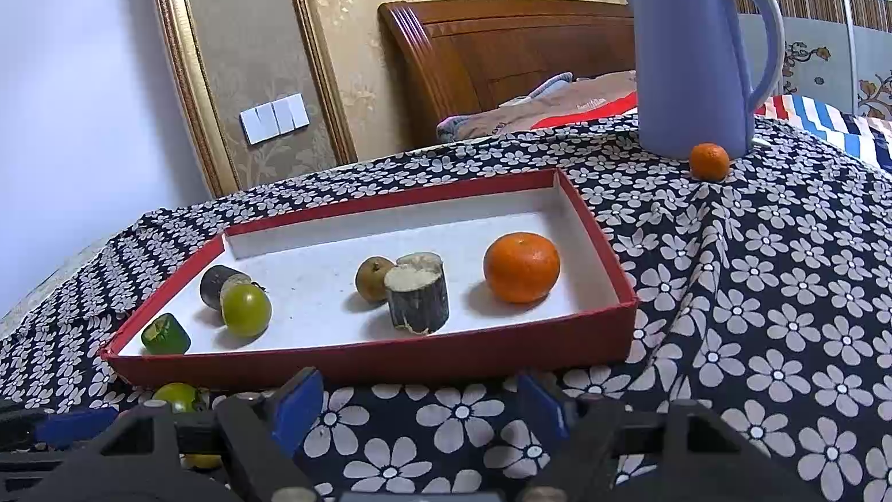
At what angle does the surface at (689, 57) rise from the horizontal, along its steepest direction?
83°
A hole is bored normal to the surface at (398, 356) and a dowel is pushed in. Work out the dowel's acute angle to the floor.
4°
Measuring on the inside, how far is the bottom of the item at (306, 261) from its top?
3 cm
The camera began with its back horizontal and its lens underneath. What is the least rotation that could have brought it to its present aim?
63°
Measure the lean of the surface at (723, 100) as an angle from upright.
8°
